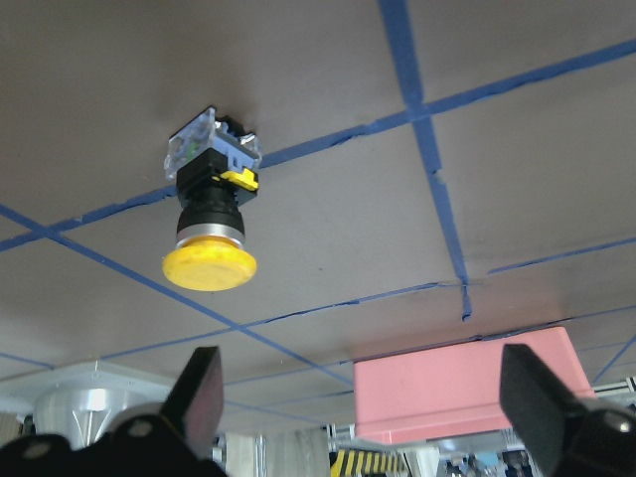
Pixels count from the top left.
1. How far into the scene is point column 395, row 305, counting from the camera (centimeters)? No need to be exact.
47
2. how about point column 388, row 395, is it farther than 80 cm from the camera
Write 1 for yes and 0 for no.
0
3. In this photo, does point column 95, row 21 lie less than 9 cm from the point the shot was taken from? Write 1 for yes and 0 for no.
0
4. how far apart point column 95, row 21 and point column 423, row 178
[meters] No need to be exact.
0.17
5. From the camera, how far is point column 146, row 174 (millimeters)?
225
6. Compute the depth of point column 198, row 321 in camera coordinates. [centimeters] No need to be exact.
47
